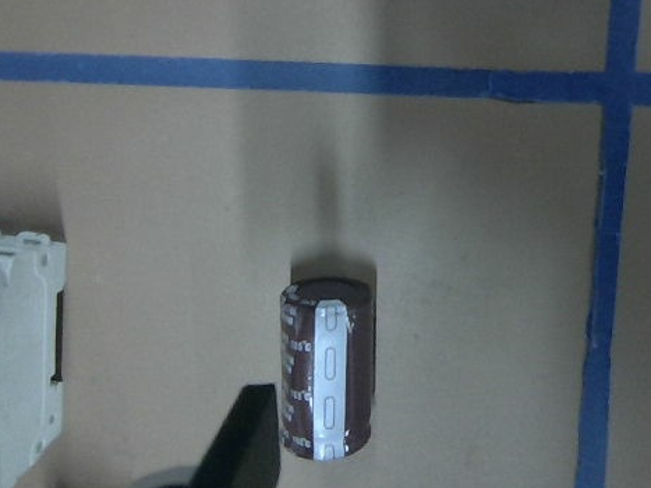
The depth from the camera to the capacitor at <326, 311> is 20 centimeters.
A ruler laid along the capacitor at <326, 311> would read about 6 centimeters.
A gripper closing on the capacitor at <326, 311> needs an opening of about 3 centimeters.
